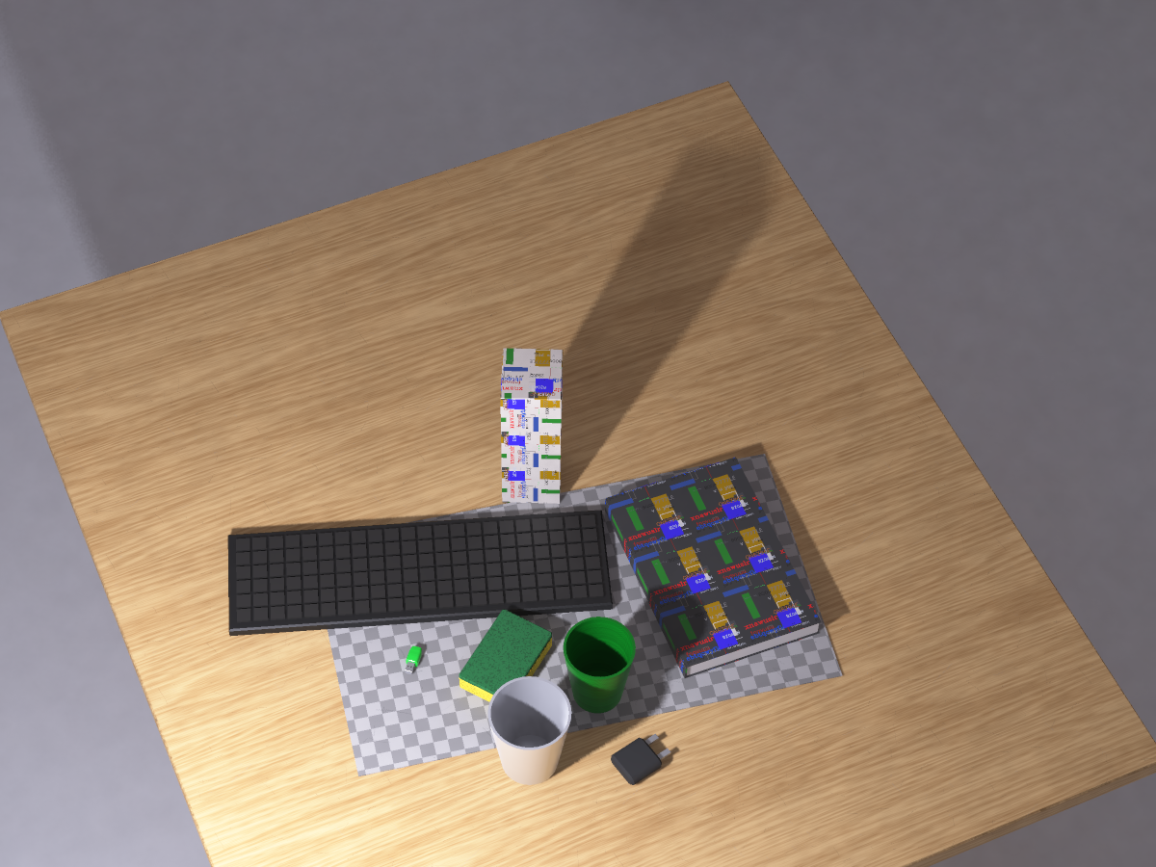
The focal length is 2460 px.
Q: depth of the keyboard
Report lengths in centimeters.
A: around 281 cm
Q: From the image, estimate how long the keyboard really is. Report lengths in centimeters.
A: around 43 cm
